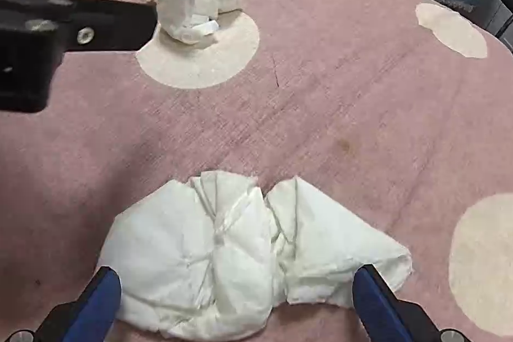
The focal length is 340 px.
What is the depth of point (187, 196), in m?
0.14
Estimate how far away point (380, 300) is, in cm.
9.2
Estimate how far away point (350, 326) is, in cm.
11.5
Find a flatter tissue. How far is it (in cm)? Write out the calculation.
Position in the image: (204, 257)
Edges: (229, 172), (270, 314)
Apparent size = √((270 − 229)² + (314 − 172)²) = 148 px
Real size ≈ 5.8 cm
Depth = focal length × real size ÷ apparent size = 340 × 5.8 ÷ 148 = 13.3 cm
